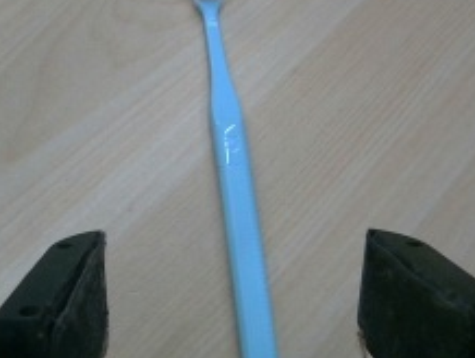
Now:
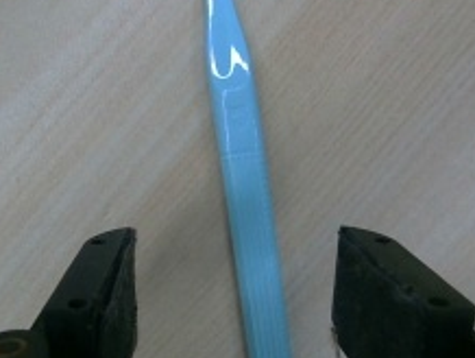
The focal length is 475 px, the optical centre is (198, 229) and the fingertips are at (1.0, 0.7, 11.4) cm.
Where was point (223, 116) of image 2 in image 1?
[222, 142]
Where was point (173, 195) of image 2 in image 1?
[183, 199]
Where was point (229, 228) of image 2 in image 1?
[225, 225]
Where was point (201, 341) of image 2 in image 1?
[197, 319]
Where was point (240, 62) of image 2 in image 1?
[234, 111]
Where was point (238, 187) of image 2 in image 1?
[231, 192]
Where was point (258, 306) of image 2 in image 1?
[247, 290]
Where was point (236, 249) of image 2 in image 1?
[230, 243]
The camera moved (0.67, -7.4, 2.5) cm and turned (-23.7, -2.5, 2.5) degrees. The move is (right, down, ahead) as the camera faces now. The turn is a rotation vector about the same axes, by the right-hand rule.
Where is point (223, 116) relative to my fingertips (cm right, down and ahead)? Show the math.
In image 1: (222, 142)
Lens distortion: small
Corrected for the turn = (222, 142) rotated by (23.7, 2.5, -2.5) degrees = (240, -95)
Shift in y = -95 - 116 = -211 px
Pixels from centre = -95 - 229 = -324 px
Depth = (focal length × move down - pixels from centre × move ahead) / shift = (475 × (-7.4) - (-324) × 2.5) / (-211) = (-3515 - (-810)) / (-211) = -2705 / (-211) = 12.8 cm
Right of the camera = (x - centre x) × depth / focal length = (223 - 198) × 12.8 / 475 = 0.7 cm
Down from the camera = (y - centre y) × depth / focal length = (116 - 229) × 12.8 / 475 = -3.0 cm
Offset = (right, down, depth) - fingertips = (0.7, -3.0, 12.8) - (1.0, 0.7, 11.4) = (-0.3, -3.7, 1.4) cm
If I closed now, would that point be between the fingertips? no
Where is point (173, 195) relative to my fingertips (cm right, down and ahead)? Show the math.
In image 1: (183, 199)
Lens distortion: small
Corrected for the turn = (183, 199) rotated by (23.7, 2.5, -2.5) degrees = (197, -16)
Shift in y = -16 - 195 = -211 px
Pixels from centre = -16 - 229 = -245 px
Depth = (focal length × move down - pixels from centre × move ahead) / shift = (475 × (-7.4) - (-245) × 2.5) / (-211) = (-3515 - (-612.5)) / (-211) = -2902.5 / (-211) = 13.8 cm
Right of the camera = (x - centre x) × depth / focal length = (173 - 198) × 13.8 / 475 = -0.7 cm
Down from the camera = (y - centre y) × depth / focal length = (195 - 229) × 13.8 / 475 = -1.0 cm
Offset = (right, down, depth) - fingertips = (-0.7, -1.0, 13.8) - (1.0, 0.7, 11.4) = (-1.7, -1.7, 2.4) cm
If I closed now, would that point be between the fingertips? no
